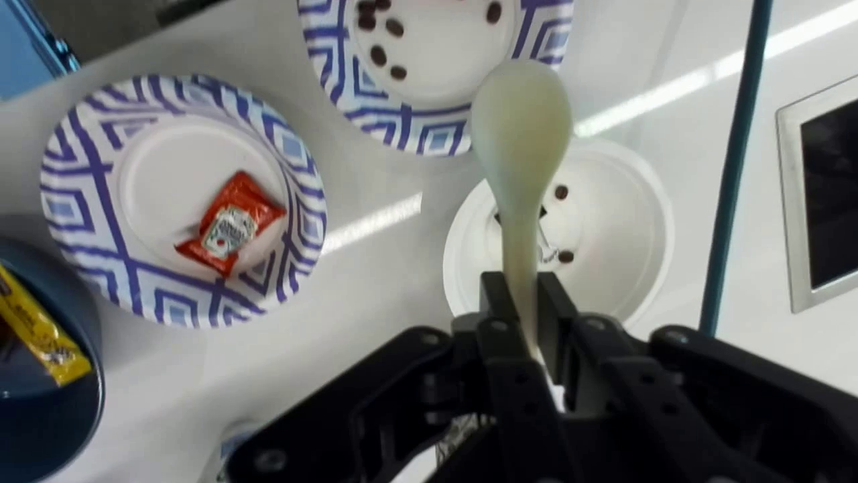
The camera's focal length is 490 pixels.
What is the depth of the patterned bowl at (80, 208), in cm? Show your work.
Real span ≈ 14.9 cm
Edges: (181, 77), (186, 327)
Apparent span = √((186 - 181)² + (327 - 77)²) = 250 px
Depth = focal length · real span / apparent span = 490 · 14.9 / 250 = 29.2 cm
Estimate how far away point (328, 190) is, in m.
0.325
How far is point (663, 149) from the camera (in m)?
0.347
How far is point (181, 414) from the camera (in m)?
0.370
